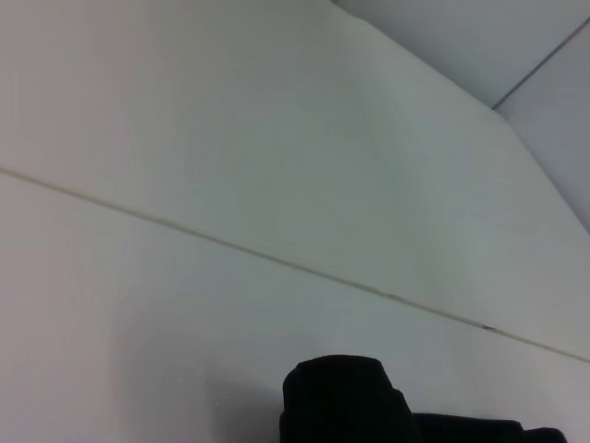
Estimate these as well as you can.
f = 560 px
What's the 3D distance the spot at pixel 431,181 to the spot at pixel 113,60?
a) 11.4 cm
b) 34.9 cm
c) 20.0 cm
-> b
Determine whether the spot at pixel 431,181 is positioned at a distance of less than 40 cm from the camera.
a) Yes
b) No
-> b
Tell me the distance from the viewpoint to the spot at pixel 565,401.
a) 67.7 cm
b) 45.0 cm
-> b
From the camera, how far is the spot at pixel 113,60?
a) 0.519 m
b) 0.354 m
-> b
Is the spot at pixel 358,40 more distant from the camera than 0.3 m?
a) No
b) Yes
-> b
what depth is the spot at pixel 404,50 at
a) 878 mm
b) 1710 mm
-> a
